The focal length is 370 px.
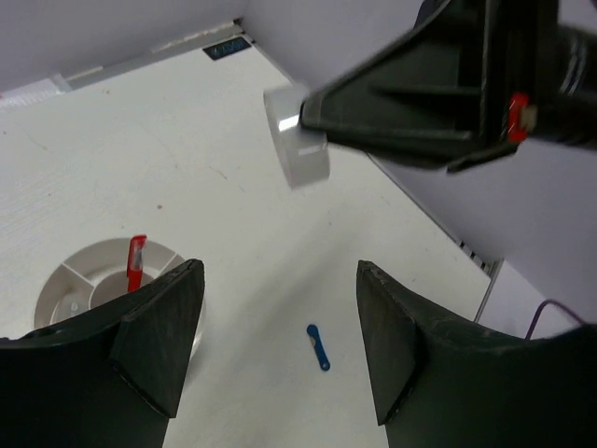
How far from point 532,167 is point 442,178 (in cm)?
15.4

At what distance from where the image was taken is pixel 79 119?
20.00 inches

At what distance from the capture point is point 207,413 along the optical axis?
411 millimetres

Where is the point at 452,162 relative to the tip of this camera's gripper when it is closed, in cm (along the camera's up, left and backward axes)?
(4.9, -8.5, -3.1)

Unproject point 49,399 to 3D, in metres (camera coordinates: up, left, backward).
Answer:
(-0.027, 0.039, -0.058)

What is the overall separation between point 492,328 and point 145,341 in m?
0.701

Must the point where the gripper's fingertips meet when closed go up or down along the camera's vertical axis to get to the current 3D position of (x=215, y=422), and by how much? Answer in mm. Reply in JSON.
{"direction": "down", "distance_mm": 203}

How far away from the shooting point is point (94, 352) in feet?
0.223

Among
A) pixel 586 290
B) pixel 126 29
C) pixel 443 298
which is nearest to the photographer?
pixel 126 29

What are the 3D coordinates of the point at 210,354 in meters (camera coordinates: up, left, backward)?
(-0.153, 0.098, -0.441)

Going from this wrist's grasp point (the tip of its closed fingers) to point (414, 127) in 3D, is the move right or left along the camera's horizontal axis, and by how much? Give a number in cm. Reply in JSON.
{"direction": "right", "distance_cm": 6.1}

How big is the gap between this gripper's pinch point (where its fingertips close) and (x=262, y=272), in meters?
0.372

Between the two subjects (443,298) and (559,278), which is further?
(559,278)

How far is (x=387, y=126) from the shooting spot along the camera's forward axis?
0.165 meters

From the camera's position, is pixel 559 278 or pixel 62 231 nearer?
pixel 62 231

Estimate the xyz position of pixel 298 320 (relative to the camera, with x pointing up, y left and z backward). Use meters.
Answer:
(-0.128, -0.009, -0.506)

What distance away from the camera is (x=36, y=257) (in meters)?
0.410

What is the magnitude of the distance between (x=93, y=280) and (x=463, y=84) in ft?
1.329

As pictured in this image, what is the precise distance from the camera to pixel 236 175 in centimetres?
57.4

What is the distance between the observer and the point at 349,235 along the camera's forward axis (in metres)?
0.613

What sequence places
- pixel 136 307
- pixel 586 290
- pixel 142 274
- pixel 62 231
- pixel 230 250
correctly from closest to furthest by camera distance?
pixel 136 307 → pixel 142 274 → pixel 62 231 → pixel 230 250 → pixel 586 290

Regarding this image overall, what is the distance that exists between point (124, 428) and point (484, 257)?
80.5 centimetres

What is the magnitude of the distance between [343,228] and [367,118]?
0.457 meters

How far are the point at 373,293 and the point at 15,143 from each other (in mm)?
524

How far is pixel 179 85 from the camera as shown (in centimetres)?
61.0

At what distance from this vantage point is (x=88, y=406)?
67 millimetres

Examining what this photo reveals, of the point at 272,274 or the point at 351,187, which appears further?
the point at 351,187
